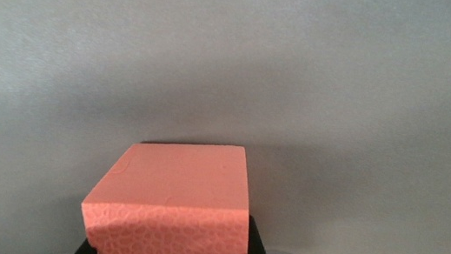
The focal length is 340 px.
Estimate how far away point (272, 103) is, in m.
0.17
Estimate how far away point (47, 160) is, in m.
0.19
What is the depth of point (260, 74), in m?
0.17
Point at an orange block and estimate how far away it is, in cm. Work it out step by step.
Pixel: (167, 214)
Opposite edges: (86, 229), (248, 229)
Size in the image = 248 - 86 = 162 px
Physical size: about 5.9 cm
Depth = focal length * physical size / size in the image = 340 * 5.9 / 162 = 12.4 cm
